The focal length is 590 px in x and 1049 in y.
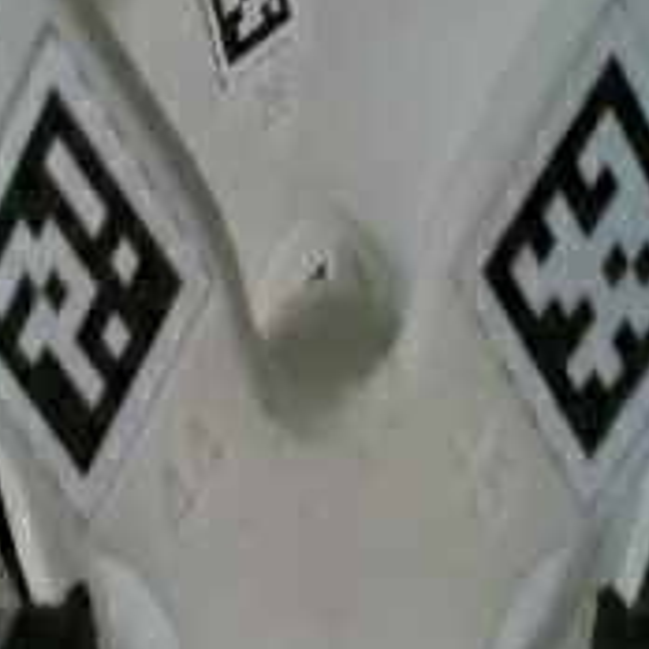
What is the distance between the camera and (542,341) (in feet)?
0.227

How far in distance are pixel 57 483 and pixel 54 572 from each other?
0.123 meters

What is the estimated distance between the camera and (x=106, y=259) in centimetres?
7.1

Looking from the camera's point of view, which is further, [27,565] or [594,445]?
[27,565]

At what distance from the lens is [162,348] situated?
7.2 centimetres

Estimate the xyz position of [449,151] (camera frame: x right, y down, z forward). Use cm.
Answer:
(3.6, -2.9, 17.4)

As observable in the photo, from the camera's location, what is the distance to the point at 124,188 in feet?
0.230

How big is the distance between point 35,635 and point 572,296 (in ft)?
0.227

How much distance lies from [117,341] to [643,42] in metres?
0.063

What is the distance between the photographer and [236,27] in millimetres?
169

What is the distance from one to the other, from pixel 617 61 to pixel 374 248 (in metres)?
0.113

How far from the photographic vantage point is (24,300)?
0.230 feet

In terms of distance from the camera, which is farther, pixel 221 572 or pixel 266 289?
pixel 266 289

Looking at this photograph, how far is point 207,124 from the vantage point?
173 millimetres

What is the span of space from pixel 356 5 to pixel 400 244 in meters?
0.041

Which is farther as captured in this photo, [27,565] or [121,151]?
[27,565]

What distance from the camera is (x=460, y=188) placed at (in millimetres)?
68

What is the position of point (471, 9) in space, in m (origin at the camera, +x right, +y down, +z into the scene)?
(0.041, -0.050, 0.168)

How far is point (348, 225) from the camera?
0.574ft

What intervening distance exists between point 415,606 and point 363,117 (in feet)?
0.368

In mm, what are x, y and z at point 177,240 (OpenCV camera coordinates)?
(-18, -6, 71)
